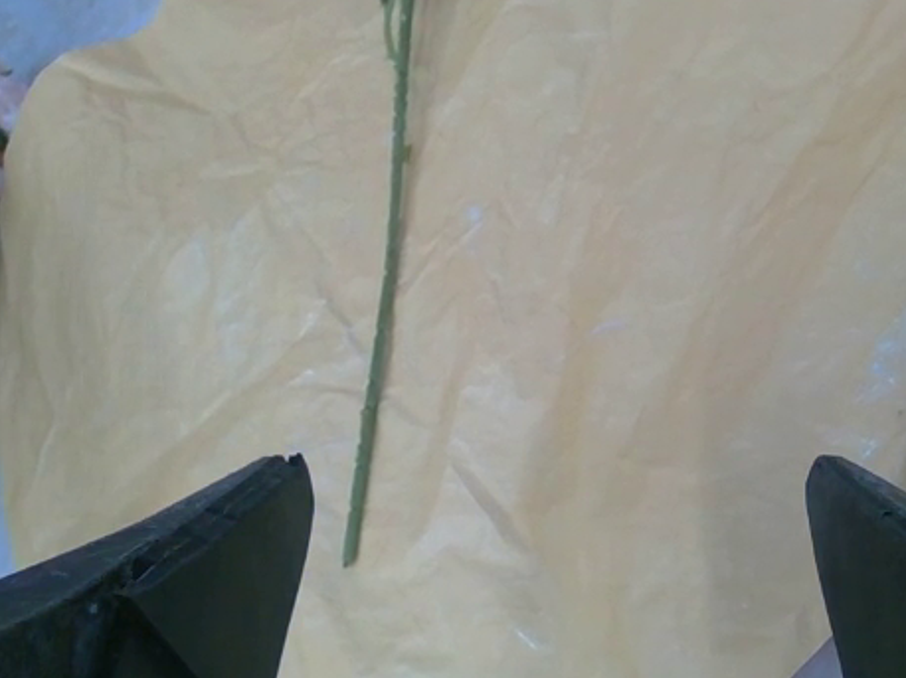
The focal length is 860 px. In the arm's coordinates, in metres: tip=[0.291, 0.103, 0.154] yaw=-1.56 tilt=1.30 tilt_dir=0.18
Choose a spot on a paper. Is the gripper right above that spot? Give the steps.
Paper: at (843, 121)
Spot straight below the gripper: (769, 561)
Offset right in the picture ≈ 0.037 m
Offset up in the picture ≈ 0.142 m
Picture right, in the arm's axes = (cos(yaw), sin(yaw)) = (cos(-1.56), sin(-1.56)) = (0.011, -1.000)
Picture up, in the arm's axes = (-sin(yaw), cos(yaw)) = (1.000, 0.011)
Move = offset right × picture right + offset up × picture up = 0.037 × (0.011, -1.000) + 0.142 × (1.000, 0.011) = (0.142, -0.035) m
Target = tip + move = (0.291, 0.103) + (0.142, -0.035) = (0.433, 0.068) m
Length of the move = √(0.142² + (-0.035)²) = 0.146 m
Lined up (within 0.02 m)? 0.146 ≥ 0.02, so no
